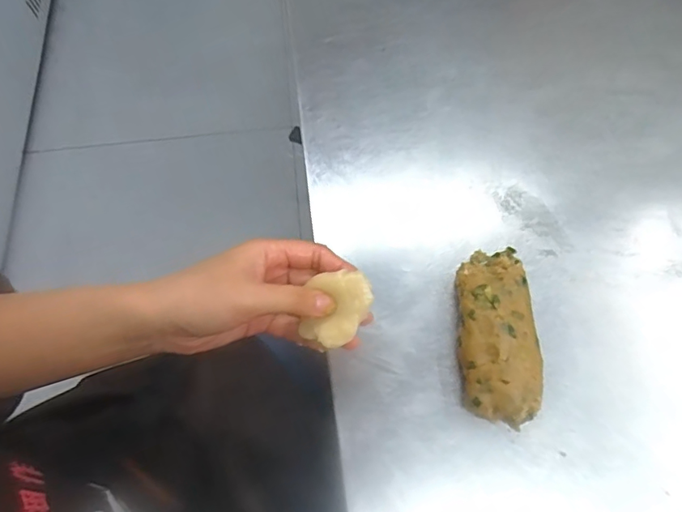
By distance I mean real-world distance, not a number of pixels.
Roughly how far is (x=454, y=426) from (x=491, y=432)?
0.085 ft

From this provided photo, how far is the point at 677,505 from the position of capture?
0.339 m

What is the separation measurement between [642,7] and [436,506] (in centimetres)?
51.4

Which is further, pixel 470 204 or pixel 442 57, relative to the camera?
pixel 442 57

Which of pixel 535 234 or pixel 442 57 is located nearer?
pixel 535 234

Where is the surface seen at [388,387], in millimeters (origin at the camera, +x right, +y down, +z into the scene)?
(35, 97, 374)

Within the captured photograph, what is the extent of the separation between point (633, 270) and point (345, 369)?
24.3 cm

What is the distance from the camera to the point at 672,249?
16.18 inches

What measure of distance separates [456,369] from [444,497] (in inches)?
3.47

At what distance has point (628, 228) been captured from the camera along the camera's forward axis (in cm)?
41.9

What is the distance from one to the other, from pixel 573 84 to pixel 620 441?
315mm

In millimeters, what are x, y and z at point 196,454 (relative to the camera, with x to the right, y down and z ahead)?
(-127, 175, 448)

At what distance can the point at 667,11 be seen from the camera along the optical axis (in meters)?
0.511

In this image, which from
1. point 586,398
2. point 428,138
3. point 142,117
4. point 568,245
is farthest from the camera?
point 142,117

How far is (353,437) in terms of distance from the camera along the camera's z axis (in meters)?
0.361

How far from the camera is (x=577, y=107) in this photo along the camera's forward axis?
0.467 m

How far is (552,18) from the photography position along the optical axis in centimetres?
51.1

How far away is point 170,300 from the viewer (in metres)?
0.301

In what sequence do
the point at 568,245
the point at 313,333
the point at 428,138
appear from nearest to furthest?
the point at 313,333, the point at 568,245, the point at 428,138

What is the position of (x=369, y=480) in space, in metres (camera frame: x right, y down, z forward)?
(0.020, 0.156, 0.352)

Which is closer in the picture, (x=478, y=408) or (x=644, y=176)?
(x=478, y=408)

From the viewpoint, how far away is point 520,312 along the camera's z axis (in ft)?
1.193

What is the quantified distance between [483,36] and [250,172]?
96.4 cm
